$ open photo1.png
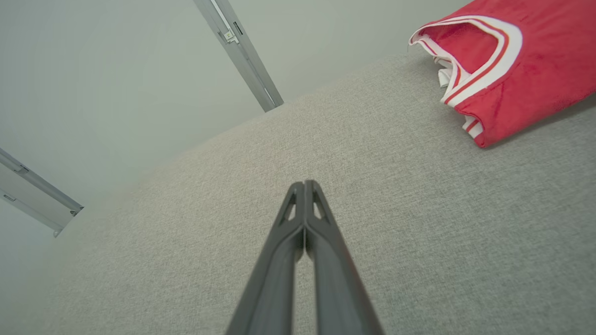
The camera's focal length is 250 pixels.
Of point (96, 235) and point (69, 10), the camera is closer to point (96, 235).
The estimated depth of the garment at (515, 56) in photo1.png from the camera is 198 mm.
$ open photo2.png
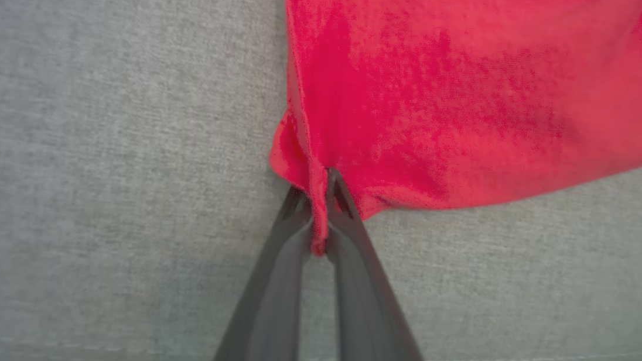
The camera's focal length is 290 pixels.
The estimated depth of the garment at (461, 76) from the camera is 105 mm.
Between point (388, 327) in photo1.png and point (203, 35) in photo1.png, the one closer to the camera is point (388, 327) in photo1.png.
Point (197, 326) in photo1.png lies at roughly 201 mm from the camera.
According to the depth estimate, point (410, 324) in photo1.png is 144 mm from the camera.
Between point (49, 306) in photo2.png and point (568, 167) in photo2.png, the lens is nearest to point (49, 306) in photo2.png.
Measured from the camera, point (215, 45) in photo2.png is 92 mm away.
